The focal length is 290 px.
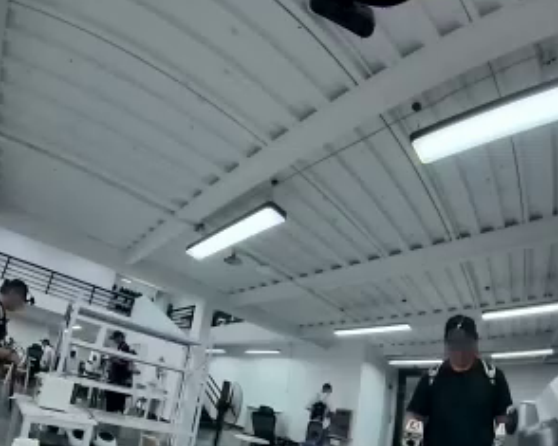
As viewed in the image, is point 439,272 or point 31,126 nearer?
point 31,126

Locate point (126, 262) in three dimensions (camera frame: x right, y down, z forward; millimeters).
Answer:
(-2104, 483, 3600)

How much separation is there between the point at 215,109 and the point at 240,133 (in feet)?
0.862

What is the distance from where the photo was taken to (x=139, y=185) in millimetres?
2542

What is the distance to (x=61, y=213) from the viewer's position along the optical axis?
2849 millimetres

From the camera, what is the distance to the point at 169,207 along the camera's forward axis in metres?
2.855

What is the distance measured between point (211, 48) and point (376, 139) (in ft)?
4.037

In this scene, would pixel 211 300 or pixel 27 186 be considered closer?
pixel 27 186

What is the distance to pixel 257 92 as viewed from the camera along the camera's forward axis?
73.38 inches

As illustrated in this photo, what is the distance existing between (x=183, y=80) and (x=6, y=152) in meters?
1.879

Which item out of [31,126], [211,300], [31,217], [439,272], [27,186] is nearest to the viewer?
[31,126]

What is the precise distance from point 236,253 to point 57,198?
6.896 ft

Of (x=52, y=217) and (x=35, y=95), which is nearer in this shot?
(x=35, y=95)

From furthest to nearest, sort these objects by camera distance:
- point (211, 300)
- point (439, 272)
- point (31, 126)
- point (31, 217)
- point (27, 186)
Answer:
point (211, 300)
point (439, 272)
point (31, 217)
point (27, 186)
point (31, 126)

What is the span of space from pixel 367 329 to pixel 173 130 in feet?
12.784

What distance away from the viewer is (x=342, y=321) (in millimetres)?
5271

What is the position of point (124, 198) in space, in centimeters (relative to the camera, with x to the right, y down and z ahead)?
(-152.6, -32.2, 268.0)

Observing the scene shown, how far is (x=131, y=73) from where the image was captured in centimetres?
164.5

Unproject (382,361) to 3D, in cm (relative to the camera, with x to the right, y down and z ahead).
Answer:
(212.8, 249.4, 525.8)

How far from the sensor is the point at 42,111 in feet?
5.646

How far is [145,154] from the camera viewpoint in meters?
2.234

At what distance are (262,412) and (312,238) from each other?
313.6 cm

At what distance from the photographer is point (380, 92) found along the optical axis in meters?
1.718
